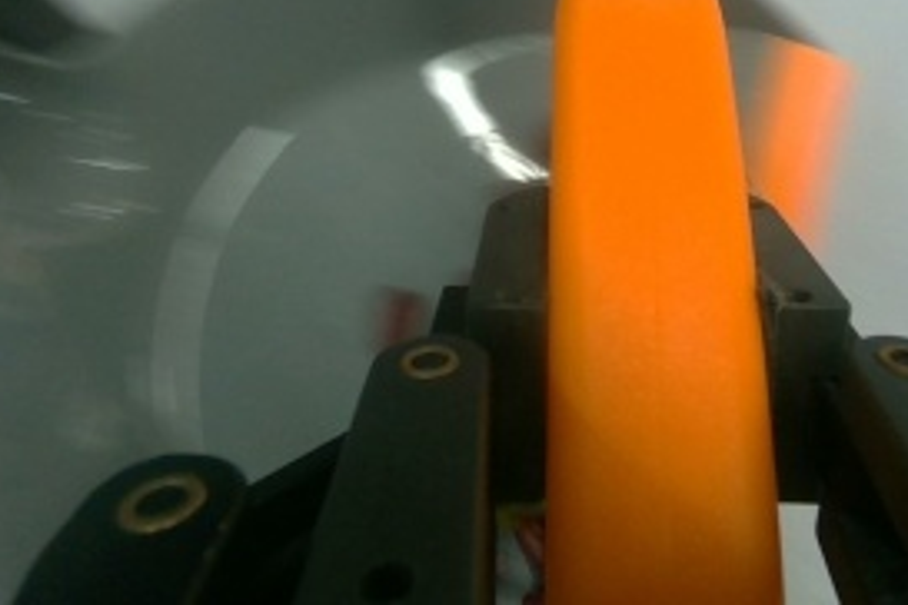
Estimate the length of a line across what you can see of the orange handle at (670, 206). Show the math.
Real size ≈ 2.3 cm
Opposite edges: (550, 206), (750, 206)
Size in the image = 750 - 550 = 200 px
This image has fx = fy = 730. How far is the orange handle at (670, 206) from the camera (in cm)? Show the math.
Distance = focal length × real size / size in the image = 730 × 2.3 / 200 = 8.4 cm
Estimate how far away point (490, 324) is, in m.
0.077
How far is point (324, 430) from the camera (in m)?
0.154
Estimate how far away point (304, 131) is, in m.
0.187
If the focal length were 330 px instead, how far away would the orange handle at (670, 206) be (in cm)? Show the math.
Distance = focal length × real size / size in the image = 330 × 2.3 / 200 = 3.8 cm
